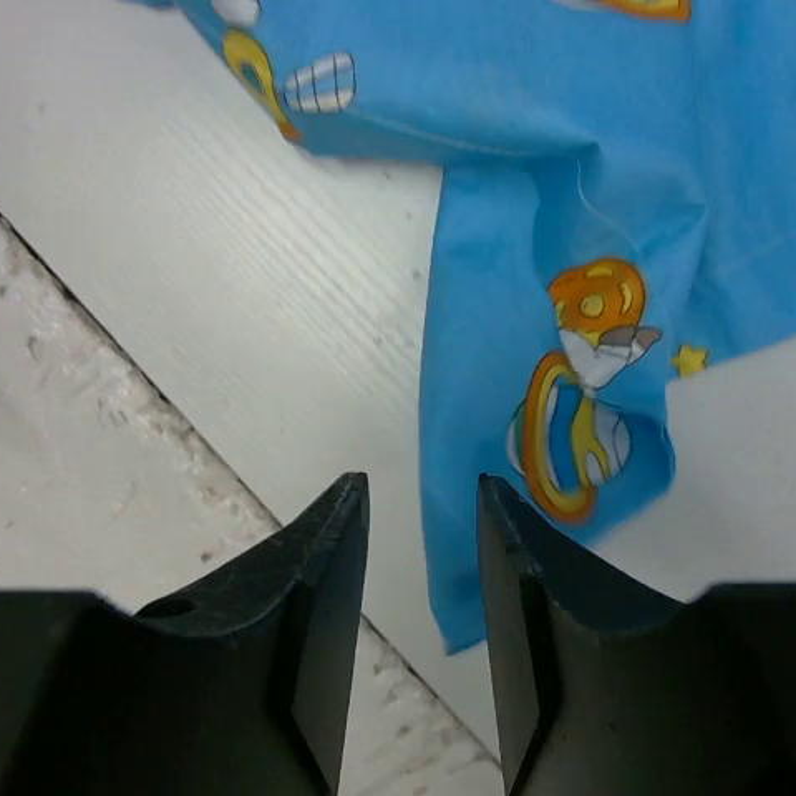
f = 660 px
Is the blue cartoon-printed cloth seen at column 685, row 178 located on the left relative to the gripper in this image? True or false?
False.
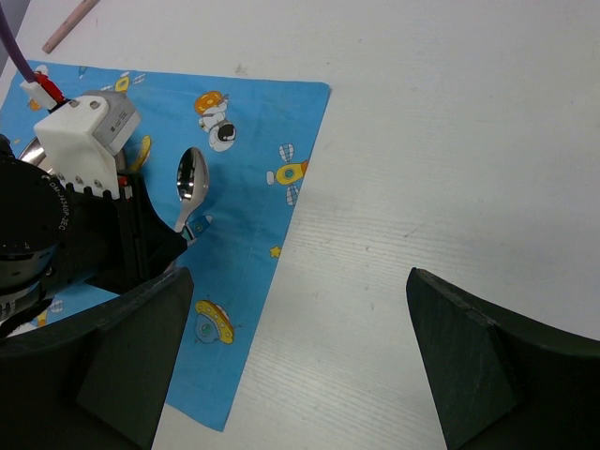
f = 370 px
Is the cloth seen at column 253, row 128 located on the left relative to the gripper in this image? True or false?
True.
